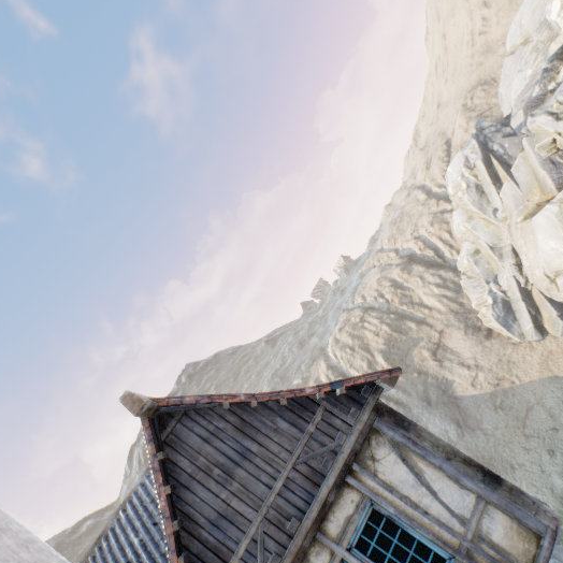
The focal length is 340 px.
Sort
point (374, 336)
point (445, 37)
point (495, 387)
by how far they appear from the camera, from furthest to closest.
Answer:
point (445, 37), point (374, 336), point (495, 387)

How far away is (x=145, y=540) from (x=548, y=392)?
23423mm

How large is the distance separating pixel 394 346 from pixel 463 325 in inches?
314

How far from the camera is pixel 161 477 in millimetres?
4536

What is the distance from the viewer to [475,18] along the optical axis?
47660mm

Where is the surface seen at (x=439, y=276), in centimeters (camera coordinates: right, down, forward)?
(1622, -33, 3544)

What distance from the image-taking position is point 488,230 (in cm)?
2876

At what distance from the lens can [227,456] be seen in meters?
4.93

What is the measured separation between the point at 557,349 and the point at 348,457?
23056 millimetres

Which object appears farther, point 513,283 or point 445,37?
point 445,37

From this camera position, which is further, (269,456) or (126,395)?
(269,456)

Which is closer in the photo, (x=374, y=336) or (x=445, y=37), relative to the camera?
(x=374, y=336)

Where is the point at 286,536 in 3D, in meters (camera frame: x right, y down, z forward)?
(0.07, 3.54, 4.52)

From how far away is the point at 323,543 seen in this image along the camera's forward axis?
15.1ft

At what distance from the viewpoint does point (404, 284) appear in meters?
40.7

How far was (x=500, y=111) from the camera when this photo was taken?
120 feet

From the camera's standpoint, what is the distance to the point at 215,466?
4.87m

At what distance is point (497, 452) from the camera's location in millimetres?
20924

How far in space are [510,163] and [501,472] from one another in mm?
20932

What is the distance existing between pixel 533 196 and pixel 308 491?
27.1 meters

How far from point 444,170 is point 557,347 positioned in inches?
1181

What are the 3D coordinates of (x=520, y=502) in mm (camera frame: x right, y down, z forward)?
(3520, 3268, 4889)

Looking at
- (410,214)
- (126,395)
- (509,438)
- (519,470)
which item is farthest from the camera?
(410,214)
